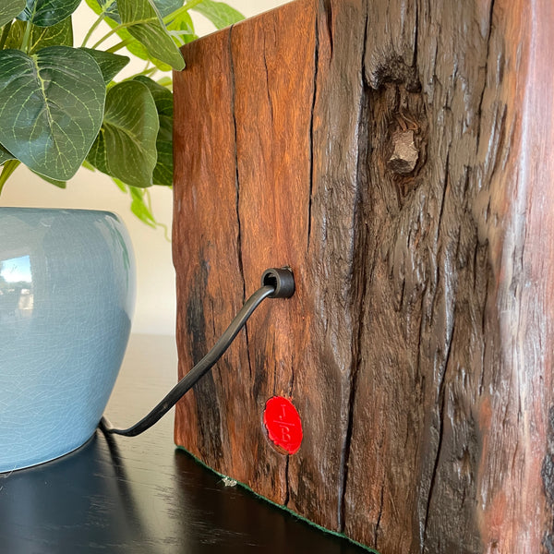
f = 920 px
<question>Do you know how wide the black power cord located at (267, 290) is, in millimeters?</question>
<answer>I'd put it at 5 mm.</answer>
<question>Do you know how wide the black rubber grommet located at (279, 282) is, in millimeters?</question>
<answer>I'd put it at 14 mm.</answer>
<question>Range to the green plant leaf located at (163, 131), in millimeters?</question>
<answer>It's roughly 471 mm from the lens.</answer>
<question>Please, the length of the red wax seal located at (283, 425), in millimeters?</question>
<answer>It comes to about 25 mm.</answer>
